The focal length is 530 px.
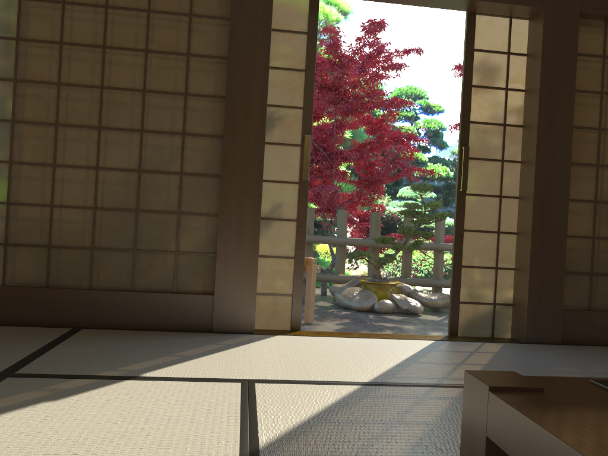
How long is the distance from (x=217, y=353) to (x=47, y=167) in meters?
1.60

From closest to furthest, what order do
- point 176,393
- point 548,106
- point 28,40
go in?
point 176,393 < point 28,40 < point 548,106

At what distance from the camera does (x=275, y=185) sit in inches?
138

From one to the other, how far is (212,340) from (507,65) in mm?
2712

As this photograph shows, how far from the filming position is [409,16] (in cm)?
991

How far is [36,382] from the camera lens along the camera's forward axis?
6.85 feet

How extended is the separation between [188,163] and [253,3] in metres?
1.07

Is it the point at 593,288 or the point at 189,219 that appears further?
the point at 593,288

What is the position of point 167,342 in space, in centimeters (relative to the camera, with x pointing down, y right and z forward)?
(63, -76, 291)

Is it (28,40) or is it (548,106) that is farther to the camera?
(548,106)

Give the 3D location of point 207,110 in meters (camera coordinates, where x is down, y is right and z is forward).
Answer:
(-0.75, -0.61, 3.33)

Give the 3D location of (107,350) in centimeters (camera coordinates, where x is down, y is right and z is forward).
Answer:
(62, -99, 265)

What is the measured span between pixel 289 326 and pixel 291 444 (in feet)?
6.15

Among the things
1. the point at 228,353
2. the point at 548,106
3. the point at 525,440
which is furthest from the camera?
the point at 548,106

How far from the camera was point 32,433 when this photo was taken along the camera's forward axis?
161 centimetres

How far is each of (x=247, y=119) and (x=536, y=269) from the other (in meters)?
2.13

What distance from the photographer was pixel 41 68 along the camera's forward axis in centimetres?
322

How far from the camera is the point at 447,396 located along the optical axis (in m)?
2.22

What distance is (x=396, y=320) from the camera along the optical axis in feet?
15.6

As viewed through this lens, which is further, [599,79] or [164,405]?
[599,79]

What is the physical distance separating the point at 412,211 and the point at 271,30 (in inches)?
111

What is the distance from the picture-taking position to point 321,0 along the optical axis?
32.1 ft

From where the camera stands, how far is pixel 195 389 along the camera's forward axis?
2122 millimetres
